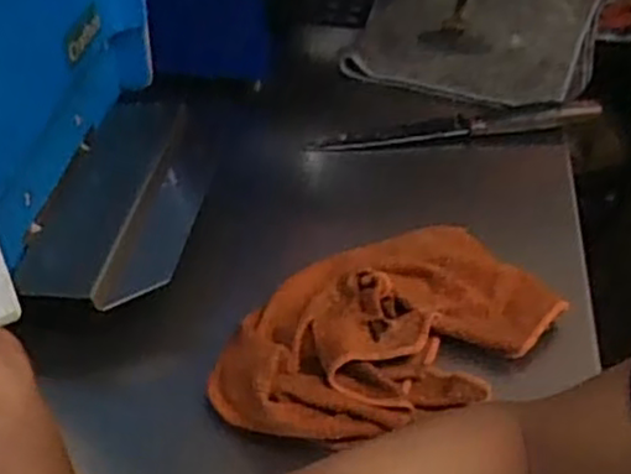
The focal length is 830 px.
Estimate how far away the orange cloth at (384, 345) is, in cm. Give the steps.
Edge pixels: (206, 395), (544, 283)
Physical size parallel to the image plane ≈ 20.9 cm
Size in the image = √((544 - 206)² + (395 - 283)²) = 356 px
Distance from the camera = focal length × physical size / size in the image = 830 × 20.9 / 356 = 48.7 cm
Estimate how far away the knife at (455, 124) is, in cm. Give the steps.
Edge pixels: (307, 147), (601, 111)
Physical size parallel to the image plane ≈ 23.9 cm
Size in the image = √((601 - 307)² + (147 - 111)²) = 296 px
Distance from the camera = focal length × physical size / size in the image = 830 × 23.9 / 296 = 67.0 cm
